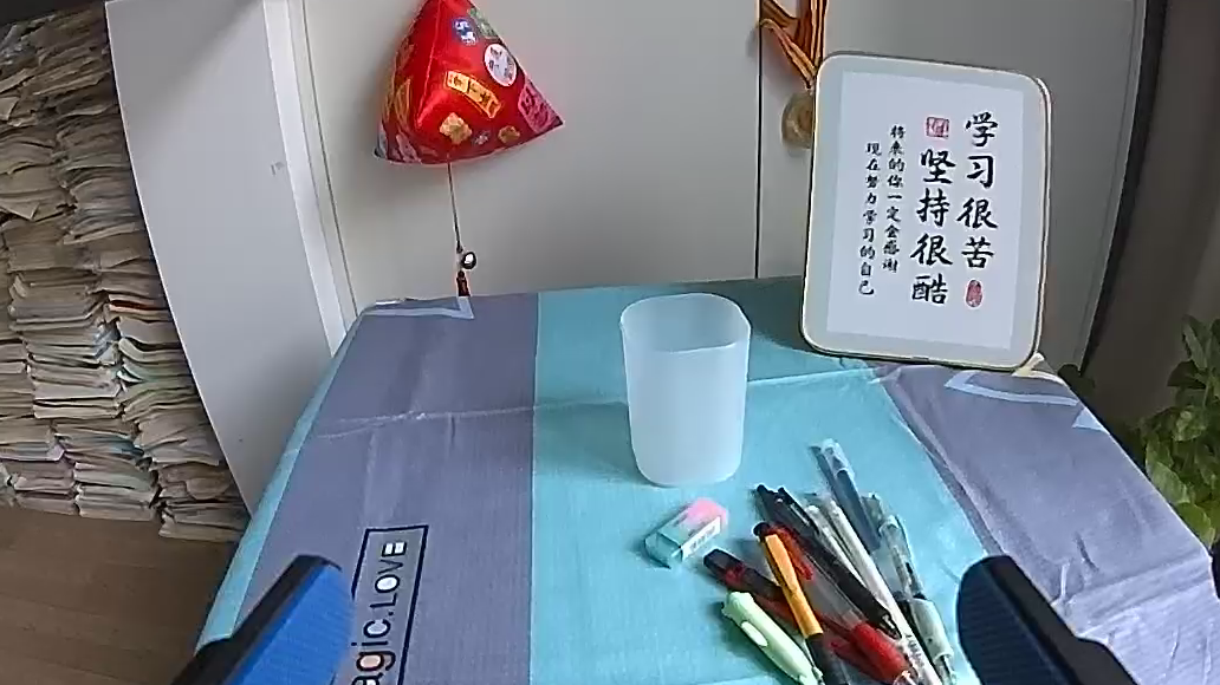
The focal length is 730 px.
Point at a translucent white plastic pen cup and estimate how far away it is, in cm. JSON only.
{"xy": [702, 376], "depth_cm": 38.9}
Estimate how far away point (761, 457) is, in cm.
44.8
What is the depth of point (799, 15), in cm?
72.9
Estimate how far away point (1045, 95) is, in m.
0.49
